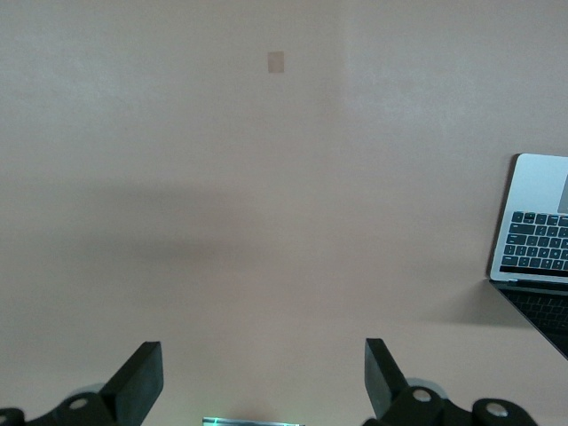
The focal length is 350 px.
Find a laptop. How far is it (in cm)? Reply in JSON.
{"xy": [529, 261], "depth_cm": 56.1}
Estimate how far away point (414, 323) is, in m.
0.59
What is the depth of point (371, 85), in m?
0.51
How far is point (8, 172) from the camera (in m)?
0.55
